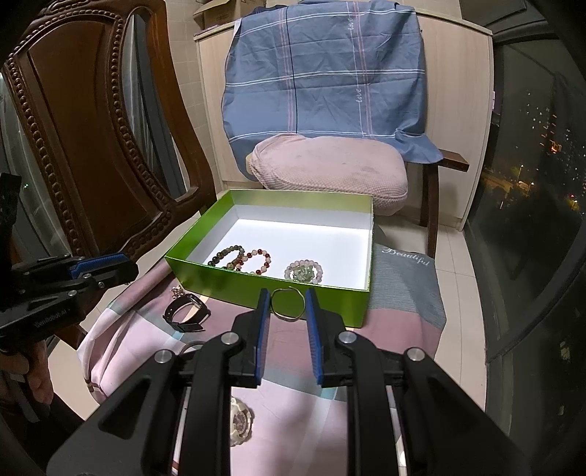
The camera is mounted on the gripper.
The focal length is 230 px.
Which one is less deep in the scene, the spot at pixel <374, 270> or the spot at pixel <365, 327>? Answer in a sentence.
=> Depth-wise, of the spot at pixel <374, 270> and the spot at pixel <365, 327>, the nearer is the spot at pixel <365, 327>.
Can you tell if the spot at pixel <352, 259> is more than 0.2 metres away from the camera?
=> yep
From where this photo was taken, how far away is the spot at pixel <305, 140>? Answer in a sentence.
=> The depth of the spot at pixel <305, 140> is 0.650 metres.
